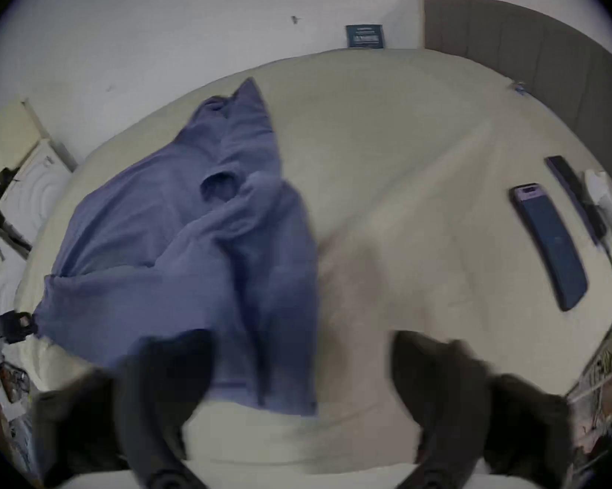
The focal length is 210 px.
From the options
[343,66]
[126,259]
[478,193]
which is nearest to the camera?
[478,193]

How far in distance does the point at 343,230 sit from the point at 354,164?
85 mm

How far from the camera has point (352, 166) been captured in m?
0.212

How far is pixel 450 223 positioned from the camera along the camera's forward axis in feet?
0.524

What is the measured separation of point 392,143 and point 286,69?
0.537 metres

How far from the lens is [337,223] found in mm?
181

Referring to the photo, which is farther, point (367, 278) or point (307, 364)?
point (367, 278)

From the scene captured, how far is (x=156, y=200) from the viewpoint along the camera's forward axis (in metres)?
0.256

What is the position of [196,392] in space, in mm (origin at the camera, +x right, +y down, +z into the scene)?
(-48, 66, 70)

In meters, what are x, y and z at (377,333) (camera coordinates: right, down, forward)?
(0.049, 0.061, 0.132)

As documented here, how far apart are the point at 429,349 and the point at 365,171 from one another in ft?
0.587

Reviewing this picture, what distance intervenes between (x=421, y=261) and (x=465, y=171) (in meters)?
0.132

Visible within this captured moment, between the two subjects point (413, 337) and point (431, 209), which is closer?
point (413, 337)

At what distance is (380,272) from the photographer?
0.502 feet

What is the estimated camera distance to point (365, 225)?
174 mm

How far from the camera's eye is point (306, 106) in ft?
1.008

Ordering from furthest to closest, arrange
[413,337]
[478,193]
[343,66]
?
[343,66], [478,193], [413,337]

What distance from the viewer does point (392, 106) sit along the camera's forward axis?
266 millimetres

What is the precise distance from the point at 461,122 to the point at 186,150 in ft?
1.438

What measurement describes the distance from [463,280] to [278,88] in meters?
0.500

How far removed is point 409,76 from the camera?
332 millimetres

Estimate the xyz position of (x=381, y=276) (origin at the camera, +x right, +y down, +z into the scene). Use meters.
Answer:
(0.057, 0.025, 0.151)

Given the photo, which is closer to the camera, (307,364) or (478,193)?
(307,364)
